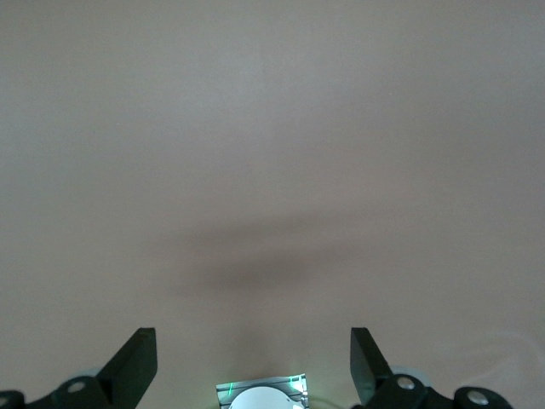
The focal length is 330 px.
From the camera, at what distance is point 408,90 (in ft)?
1.929

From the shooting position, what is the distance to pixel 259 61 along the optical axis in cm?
56.6

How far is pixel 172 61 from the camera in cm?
55.9

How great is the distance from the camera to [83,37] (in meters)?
0.544

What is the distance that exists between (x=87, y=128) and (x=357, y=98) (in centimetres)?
48.0

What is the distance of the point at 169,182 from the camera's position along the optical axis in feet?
1.980

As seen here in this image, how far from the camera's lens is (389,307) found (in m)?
0.678

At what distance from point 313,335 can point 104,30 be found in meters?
0.682

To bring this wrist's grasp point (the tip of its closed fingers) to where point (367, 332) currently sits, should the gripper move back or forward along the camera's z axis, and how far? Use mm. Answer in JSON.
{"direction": "back", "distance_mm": 19}

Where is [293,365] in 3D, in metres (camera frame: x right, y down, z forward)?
(0.039, 0.333, 0.698)

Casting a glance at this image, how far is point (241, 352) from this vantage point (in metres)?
0.685

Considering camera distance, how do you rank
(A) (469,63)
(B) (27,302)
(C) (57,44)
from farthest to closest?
(B) (27,302)
(A) (469,63)
(C) (57,44)

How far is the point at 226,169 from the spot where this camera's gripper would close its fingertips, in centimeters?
46.5

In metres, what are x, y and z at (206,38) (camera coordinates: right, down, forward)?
(-0.116, -0.286, 0.554)

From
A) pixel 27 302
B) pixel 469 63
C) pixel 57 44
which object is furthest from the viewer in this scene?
pixel 27 302

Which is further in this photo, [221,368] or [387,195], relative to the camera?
[221,368]

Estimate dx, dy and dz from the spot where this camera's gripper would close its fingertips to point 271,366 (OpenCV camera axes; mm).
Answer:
(2, 274, 532)

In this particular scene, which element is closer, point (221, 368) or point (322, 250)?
point (322, 250)

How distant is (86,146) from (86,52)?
156 millimetres

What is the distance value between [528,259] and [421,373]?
32.7 cm

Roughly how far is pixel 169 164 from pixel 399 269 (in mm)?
491

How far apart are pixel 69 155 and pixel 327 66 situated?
48.3cm

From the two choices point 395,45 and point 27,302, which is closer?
point 395,45

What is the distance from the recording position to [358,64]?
1.885ft

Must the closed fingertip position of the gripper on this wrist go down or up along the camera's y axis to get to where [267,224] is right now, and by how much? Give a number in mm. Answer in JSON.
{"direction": "up", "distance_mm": 31}

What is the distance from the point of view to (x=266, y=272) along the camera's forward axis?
0.649 m

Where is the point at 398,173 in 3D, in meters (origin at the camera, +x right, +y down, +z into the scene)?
(0.233, -0.065, 0.619)
